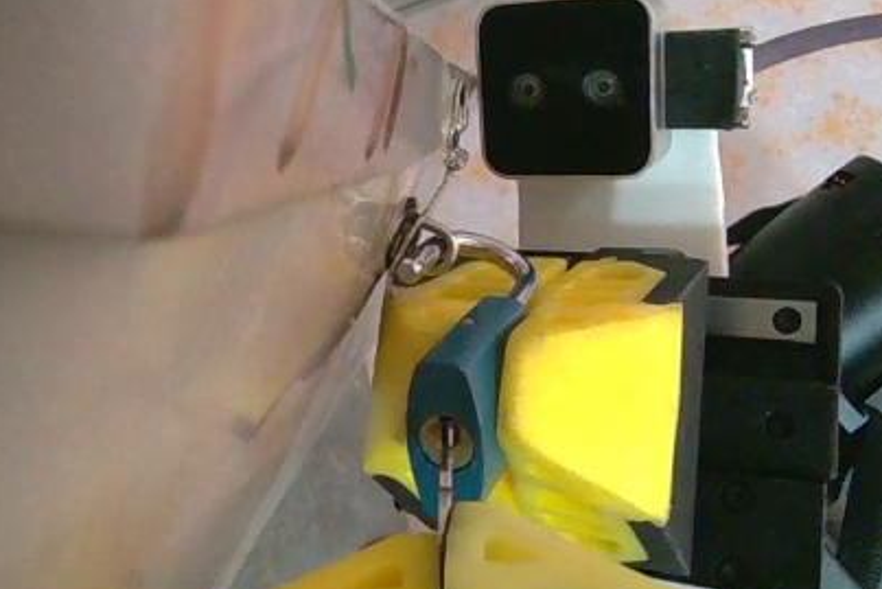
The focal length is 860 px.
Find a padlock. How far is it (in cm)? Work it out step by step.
Location: (454, 388)
Edge pixels: (415, 370), (501, 386)
Size in the image = sqrt((501 - 415)^2 + (386 - 370)^2) = 87 px
Physical size ≈ 1.2 cm
Depth = focal length * physical size / size in the image = 860 * 1.2 / 87 = 11.9 cm
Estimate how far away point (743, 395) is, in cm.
18.1
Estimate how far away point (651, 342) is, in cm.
13.0
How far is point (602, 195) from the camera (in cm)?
21.5
